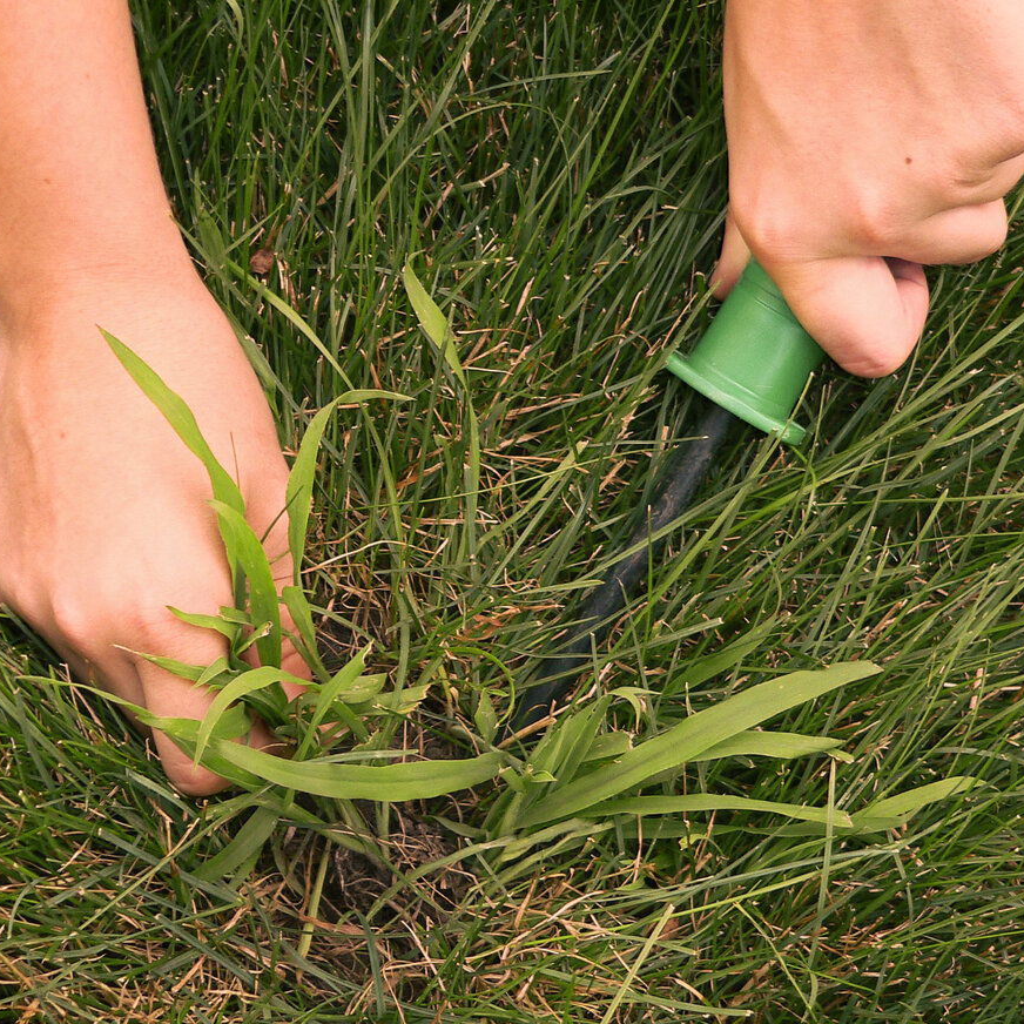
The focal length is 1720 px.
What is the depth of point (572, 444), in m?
0.49
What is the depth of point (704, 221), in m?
0.52
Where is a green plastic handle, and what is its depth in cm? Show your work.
Position in the image: (753, 357)
Opposite edges: (746, 265), (768, 431)
Apparent size = sqrt((768 - 746)^2 + (431 - 265)^2) = 167 px
Actual size ≈ 4.7 cm
Depth = focal length * actual size / apparent size = 1720 * 4.7 / 167 = 48.4 cm
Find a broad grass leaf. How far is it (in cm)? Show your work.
Position in the image: (335, 770)
Opposite edges: (143, 720), (496, 776)
Apparent size = sqrt((496 - 143)^2 + (776 - 720)^2) = 357 px
Actual size ≈ 8.8 cm
Depth = focal length * actual size / apparent size = 1720 * 8.8 / 357 = 42.4 cm
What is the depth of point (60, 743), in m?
0.45
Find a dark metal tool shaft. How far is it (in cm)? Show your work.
Position in the image: (624, 573)
Opposite edges: (519, 732), (725, 410)
Apparent size = sqrt((725 - 519)^2 + (732 - 410)^2) = 382 px
Actual size ≈ 10.8 cm
Depth = focal length * actual size / apparent size = 1720 * 10.8 / 382 = 48.6 cm
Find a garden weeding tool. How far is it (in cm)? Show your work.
Position in the image: (738, 386)
Opposite edges: (521, 728), (785, 302)
Apparent size = sqrt((785 - 521)^2 + (728 - 302)^2) = 501 px
Actual size ≈ 14.1 cm
Depth = focal length * actual size / apparent size = 1720 * 14.1 / 501 = 48.4 cm
